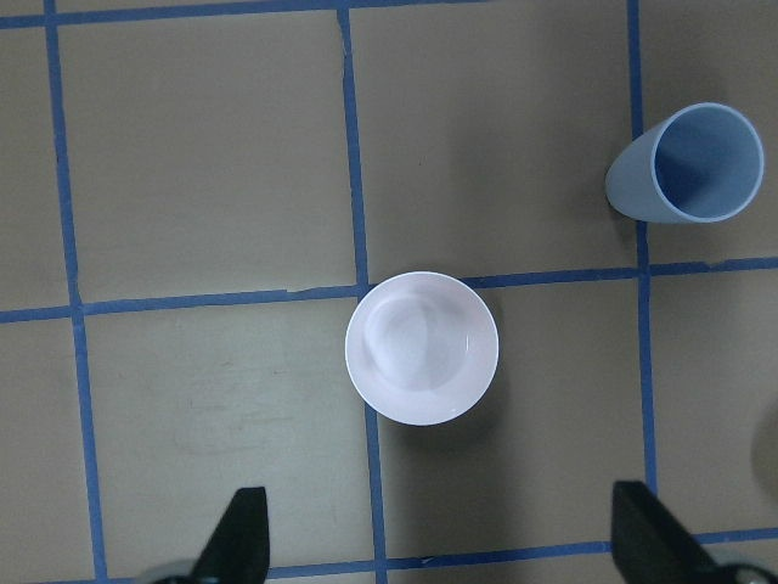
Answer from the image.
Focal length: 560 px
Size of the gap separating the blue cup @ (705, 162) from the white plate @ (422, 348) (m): 0.129
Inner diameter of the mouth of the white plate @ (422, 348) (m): 0.113
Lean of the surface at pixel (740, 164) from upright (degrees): 10
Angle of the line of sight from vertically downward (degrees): 3
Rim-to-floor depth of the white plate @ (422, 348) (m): 0.041
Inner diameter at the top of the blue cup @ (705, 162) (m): 0.074
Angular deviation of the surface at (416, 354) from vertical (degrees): 88
